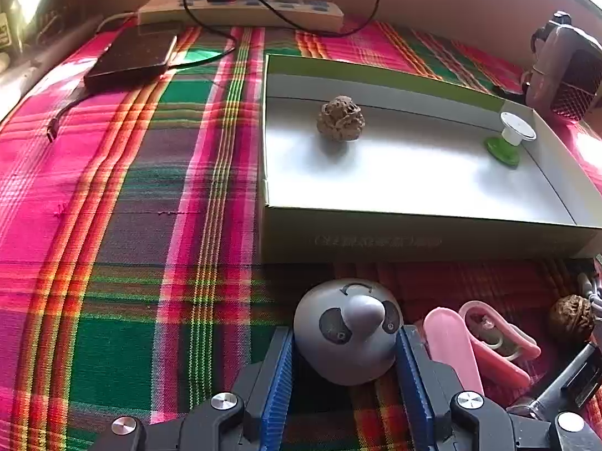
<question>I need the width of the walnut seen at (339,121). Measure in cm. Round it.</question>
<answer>~3 centimeters</answer>
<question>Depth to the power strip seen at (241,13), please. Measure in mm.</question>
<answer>~319 millimeters</answer>
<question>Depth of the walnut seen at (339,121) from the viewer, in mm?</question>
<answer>~191 millimeters</answer>
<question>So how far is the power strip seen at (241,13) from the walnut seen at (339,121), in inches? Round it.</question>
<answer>~10 inches</answer>
